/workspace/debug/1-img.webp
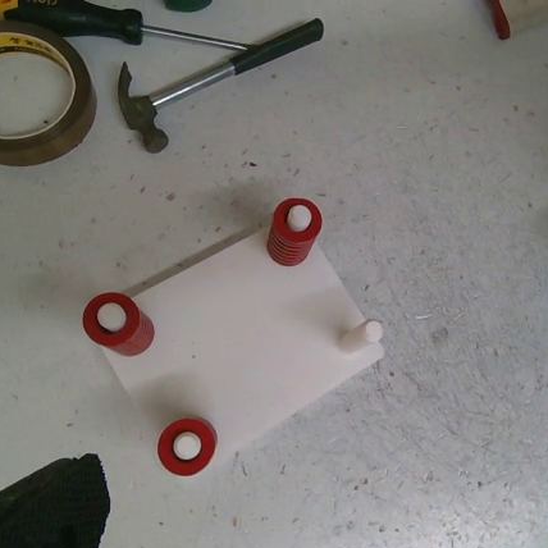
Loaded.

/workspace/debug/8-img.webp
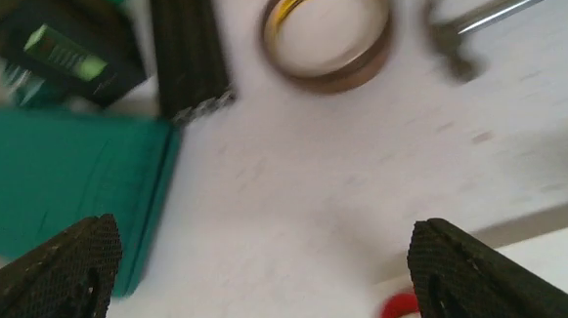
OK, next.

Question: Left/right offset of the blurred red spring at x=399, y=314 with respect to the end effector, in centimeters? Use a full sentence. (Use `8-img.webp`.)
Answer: Laterally, the blurred red spring at x=399, y=314 lies away from the gripper tips by 6.8 centimeters right.

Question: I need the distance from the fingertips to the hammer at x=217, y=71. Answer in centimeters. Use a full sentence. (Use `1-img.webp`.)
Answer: The hammer at x=217, y=71 is located 36.2 centimeters from the end effector's fingertips.

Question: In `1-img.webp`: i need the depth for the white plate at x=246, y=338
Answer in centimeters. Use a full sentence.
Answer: From the lens, the white plate at x=246, y=338 is about 33.2 centimeters away.

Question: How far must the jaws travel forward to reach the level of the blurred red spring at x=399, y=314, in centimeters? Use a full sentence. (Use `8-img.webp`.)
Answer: Counting only the direction the gripper points, the blurred red spring at x=399, y=314 is ahead of the jaw tips by 6.0 centimeters.

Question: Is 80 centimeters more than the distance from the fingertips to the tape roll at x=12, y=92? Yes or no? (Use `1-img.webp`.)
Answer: Yes

